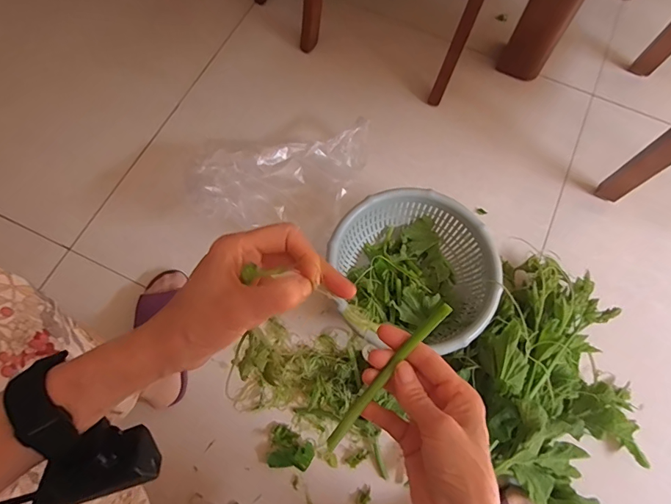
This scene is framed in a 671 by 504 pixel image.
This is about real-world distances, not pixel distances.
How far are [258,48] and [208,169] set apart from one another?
0.45 metres

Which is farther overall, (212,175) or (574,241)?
(574,241)

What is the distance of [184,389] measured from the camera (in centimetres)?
71.7

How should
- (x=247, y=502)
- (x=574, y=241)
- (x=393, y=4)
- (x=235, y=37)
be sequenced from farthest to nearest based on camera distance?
(x=393, y=4), (x=235, y=37), (x=574, y=241), (x=247, y=502)

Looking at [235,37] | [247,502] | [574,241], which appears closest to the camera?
[247,502]

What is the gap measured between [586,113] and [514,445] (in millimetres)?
757

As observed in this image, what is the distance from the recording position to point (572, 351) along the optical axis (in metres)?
0.76

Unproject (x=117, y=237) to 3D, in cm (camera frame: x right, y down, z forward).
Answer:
(-43.3, -2.8, 84.8)

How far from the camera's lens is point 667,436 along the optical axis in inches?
32.73

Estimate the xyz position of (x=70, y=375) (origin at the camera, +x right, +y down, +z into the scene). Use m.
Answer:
(-0.154, 0.072, 0.249)

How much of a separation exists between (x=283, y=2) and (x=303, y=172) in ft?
1.79

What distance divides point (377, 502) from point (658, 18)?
135.0cm

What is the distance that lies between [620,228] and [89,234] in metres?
1.07

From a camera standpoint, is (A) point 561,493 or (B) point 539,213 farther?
(B) point 539,213

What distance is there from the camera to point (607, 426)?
69.8 centimetres

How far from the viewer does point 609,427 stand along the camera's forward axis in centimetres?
69.6

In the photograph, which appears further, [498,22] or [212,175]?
[498,22]

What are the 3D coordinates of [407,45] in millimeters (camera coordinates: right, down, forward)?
(170, -485, 1004)

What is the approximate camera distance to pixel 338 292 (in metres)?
0.29

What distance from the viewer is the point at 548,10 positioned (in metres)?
0.82

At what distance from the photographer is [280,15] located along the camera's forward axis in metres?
1.05

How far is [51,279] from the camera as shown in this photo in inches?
31.58

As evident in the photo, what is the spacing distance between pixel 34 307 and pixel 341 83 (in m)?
0.86
